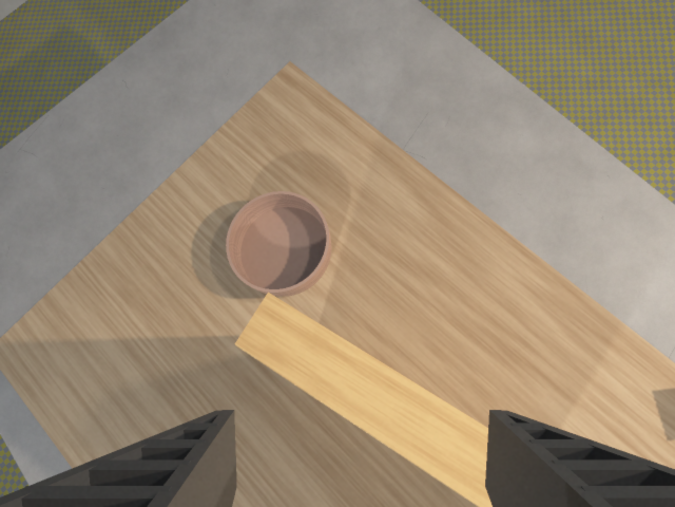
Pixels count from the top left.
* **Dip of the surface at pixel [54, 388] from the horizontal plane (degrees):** 0
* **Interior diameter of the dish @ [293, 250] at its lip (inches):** 4
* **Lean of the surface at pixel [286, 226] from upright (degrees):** 90
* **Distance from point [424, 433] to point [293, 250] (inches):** 11
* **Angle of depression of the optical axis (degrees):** 73
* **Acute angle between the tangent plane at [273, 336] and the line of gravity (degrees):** 90
